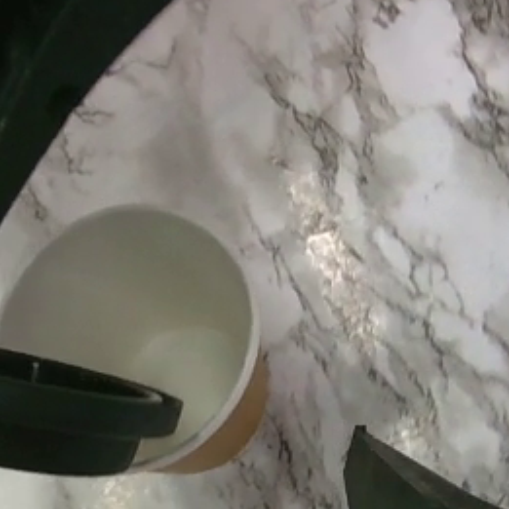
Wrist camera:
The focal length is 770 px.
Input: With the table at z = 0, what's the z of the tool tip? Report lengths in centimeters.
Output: 16.4
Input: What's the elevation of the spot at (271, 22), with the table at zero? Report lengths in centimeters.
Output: 0.0
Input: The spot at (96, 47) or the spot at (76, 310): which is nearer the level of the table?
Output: spot at (76, 310)
